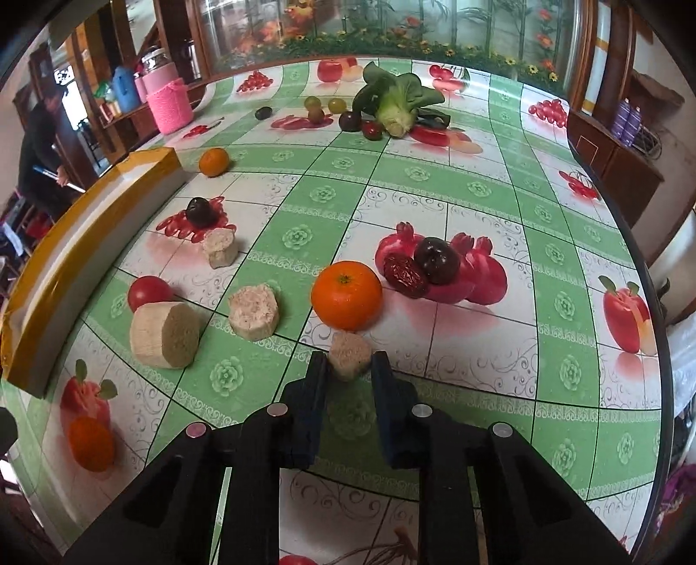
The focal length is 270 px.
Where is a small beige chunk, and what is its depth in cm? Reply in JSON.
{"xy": [349, 355], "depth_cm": 11.9}
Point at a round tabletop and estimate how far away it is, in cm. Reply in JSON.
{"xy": [435, 347], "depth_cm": 13.1}
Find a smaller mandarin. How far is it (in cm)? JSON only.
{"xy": [213, 162], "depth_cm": 22.1}
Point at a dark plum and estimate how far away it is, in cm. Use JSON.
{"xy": [201, 212], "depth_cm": 17.8}
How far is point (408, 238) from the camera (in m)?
0.174
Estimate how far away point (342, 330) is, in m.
0.132
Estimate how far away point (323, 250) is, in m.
0.171
